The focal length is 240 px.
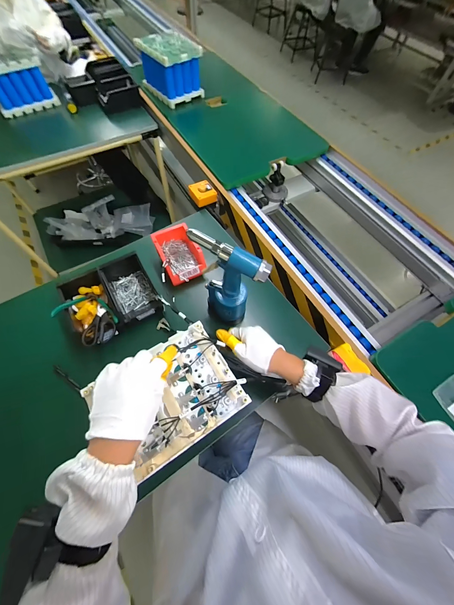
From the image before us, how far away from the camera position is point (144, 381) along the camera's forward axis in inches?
12.45

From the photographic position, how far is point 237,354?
1.471 ft

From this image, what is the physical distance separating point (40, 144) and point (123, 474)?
152.4 cm

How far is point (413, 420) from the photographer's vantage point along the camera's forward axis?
361mm

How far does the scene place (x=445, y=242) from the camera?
2.691 feet

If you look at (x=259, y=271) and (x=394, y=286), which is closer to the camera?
(x=259, y=271)

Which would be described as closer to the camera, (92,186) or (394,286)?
(394,286)

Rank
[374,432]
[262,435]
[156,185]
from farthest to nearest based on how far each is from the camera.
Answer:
[156,185]
[262,435]
[374,432]

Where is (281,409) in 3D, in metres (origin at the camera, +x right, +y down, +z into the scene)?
(0.322, 0.634, 1.398)

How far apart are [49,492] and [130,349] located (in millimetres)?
373

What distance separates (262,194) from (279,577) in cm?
108.2

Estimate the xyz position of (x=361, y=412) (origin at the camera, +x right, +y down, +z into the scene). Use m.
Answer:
(0.224, 0.184, 0.394)

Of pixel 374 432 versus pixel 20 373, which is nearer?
pixel 374 432

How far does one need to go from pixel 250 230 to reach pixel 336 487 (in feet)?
2.238

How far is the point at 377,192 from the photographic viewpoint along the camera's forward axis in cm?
96.2

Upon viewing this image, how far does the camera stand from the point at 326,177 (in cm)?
104.2

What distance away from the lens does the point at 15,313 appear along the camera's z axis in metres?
0.681

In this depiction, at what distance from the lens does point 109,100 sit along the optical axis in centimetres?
113.1

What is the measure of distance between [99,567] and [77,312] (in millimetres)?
508

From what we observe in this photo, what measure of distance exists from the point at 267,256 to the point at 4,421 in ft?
2.811

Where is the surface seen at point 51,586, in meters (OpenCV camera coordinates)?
(-0.177, 0.286, 0.238)

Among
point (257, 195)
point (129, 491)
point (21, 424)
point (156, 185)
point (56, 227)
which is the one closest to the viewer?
point (129, 491)

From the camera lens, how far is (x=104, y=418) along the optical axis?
0.293 metres
